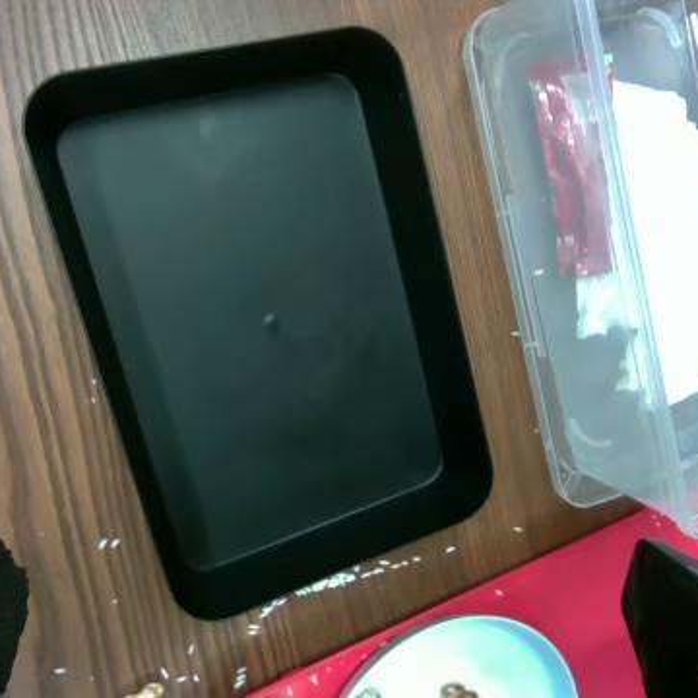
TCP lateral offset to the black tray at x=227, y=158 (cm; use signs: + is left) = 5.2
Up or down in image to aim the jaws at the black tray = up
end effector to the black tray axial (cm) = 28.1
